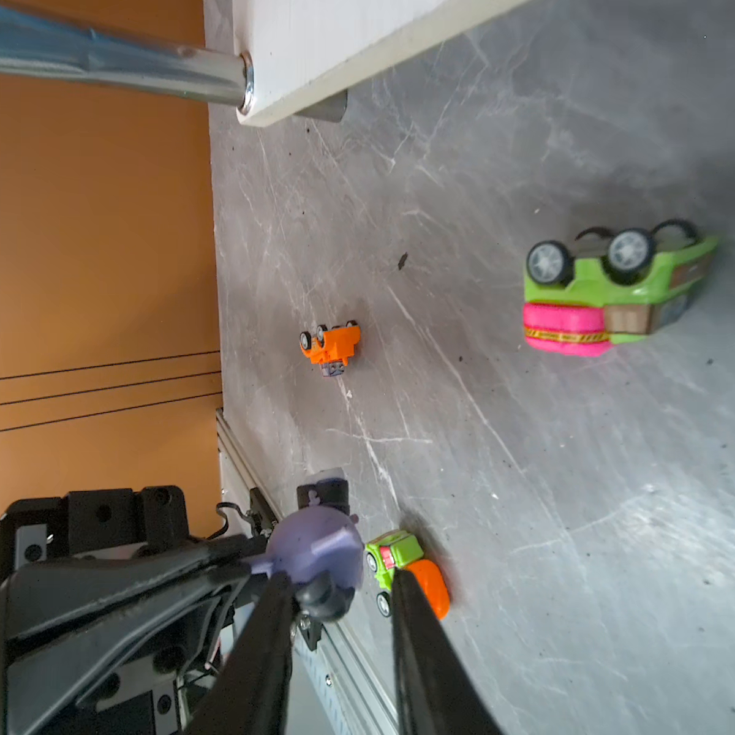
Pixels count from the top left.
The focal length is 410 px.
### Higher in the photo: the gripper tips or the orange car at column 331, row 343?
In the photo, the orange car at column 331, row 343 appears higher than the gripper tips.

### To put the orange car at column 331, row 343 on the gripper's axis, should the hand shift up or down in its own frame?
Go down.

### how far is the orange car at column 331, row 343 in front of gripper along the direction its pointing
18.9 cm or so.

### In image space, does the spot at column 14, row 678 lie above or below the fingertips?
In the shot, the spot at column 14, row 678 is below the fingertips.

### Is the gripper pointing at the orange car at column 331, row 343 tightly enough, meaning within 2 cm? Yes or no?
no

